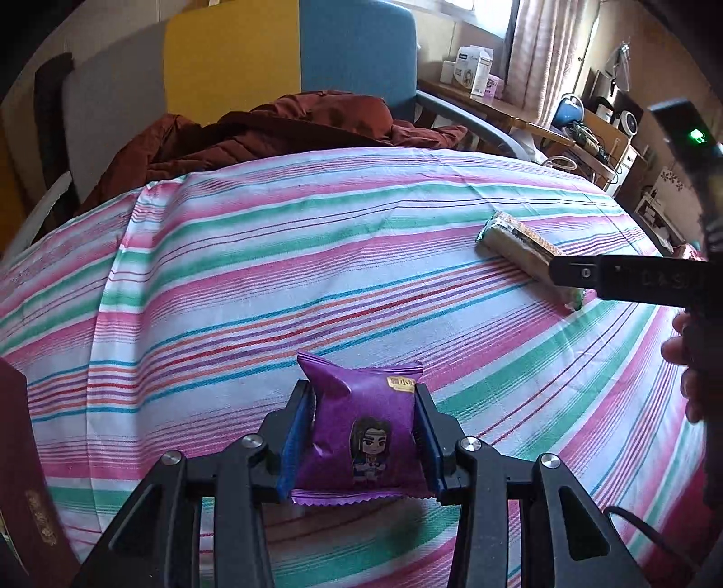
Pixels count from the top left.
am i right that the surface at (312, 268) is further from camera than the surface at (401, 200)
No

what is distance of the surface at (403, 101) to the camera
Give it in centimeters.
Approx. 68.1 cm

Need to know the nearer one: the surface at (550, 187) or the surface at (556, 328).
The surface at (556, 328)

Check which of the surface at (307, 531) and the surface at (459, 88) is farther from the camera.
The surface at (459, 88)

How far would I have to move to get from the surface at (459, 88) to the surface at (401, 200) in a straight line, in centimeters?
Approx. 109.6 cm

